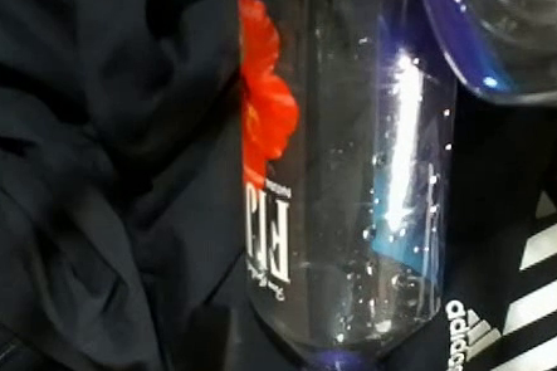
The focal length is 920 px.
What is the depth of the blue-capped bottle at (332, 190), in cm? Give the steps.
True span ≈ 6.9 cm
Edge pixels: (244, 192), (447, 189)
Span in pixels = √((447 − 244)² + (192 − 189)²) = 203 px
Distance = focal length × true span / span in pixels = 920 × 6.9 / 203 = 31.3 cm
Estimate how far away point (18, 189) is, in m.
0.344
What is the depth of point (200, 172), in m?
0.341
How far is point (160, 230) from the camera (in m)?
0.350
